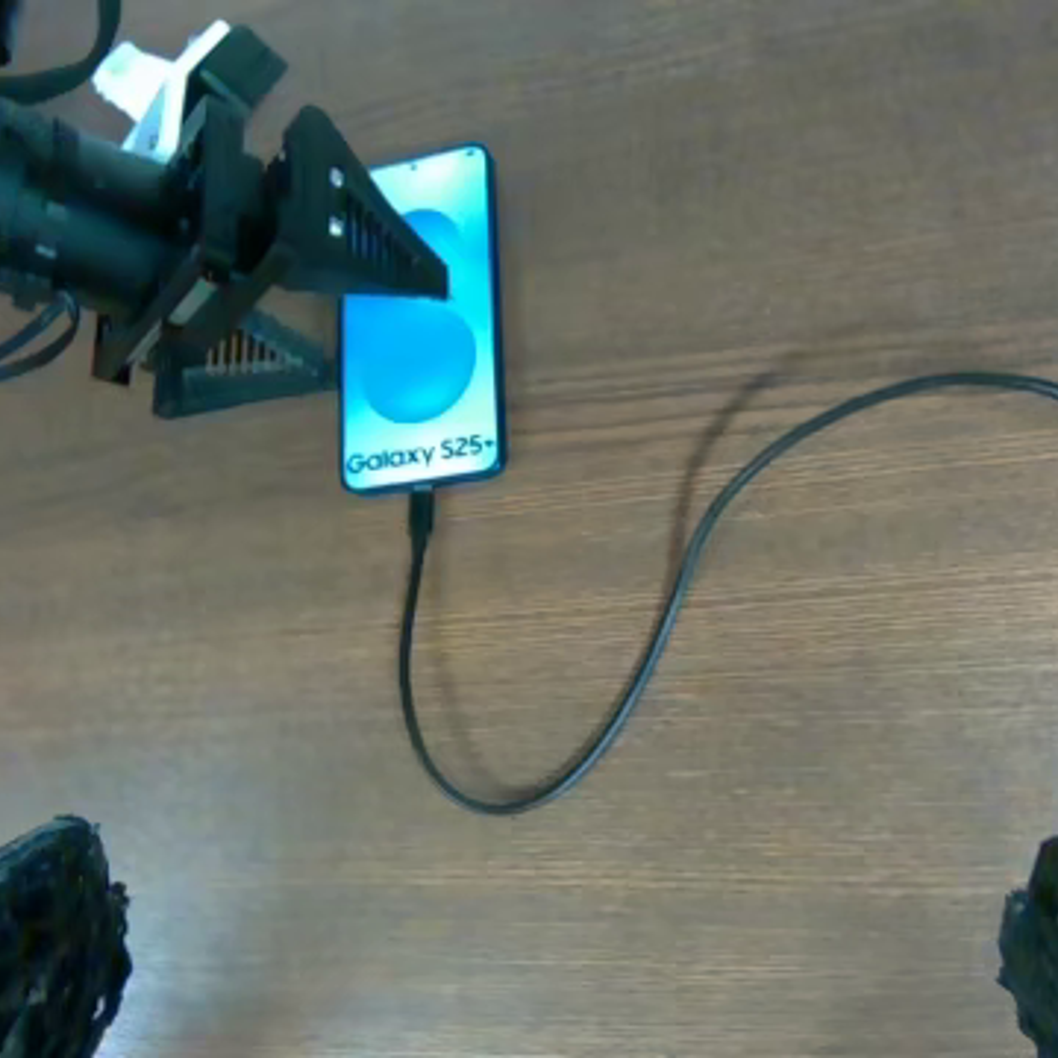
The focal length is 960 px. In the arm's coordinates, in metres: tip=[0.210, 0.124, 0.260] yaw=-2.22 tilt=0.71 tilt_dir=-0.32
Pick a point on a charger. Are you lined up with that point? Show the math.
Charger: pixel (650, 662)
Spot straight below the gripper: (772, 793)
Error right in the picture ≈ -0.044 m
Error up in the picture ≈ 0.048 m
Picture right, in the arm's axes = (cos(yaw), sin(yaw)) = (cos(-2.22), sin(-2.22)) = (-0.605, -0.797)
Picture up, in the arm's axes = (-sin(yaw), cos(yaw)) = (0.797, -0.605)
Move = error right × picture right + error up × picture up = -0.044 × (-0.605, -0.797) + 0.048 × (0.797, -0.605) = (0.065, 0.006) m
New position = tip + move = (0.210, 0.124) + (0.065, 0.006) = (0.275, 0.130) m
Length of the move = √(0.065² + 0.006²) = 0.065 m
Lined up (within 0.02 m)? 0.065 ≥ 0.02, so no
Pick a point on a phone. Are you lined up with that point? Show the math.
Phone: pixel (421, 324)
Spot straight below the gripper: (772, 793)
Error right in the picture ≈ -0.144 m
Error up in the picture ≈ 0.198 m
Picture right, in the arm's axes = (cos(yaw), sin(yaw)) = (cos(-2.22), sin(-2.22)) = (-0.605, -0.797)
Picture up, in the arm's axes = (-sin(yaw), cos(yaw)) = (0.797, -0.605)
Move = error right × picture right + error up × picture up = -0.144 × (-0.605, -0.797) + 0.198 × (0.797, -0.605) = (0.245, -0.005) m
New position = tip + move = (0.210, 0.124) + (0.245, -0.005) = (0.455, 0.119) m
Length of the move = √(0.245² + (-0.005)²) = 0.245 m
Lined up (within 0.02 m)? 0.245 ≥ 0.02, so no
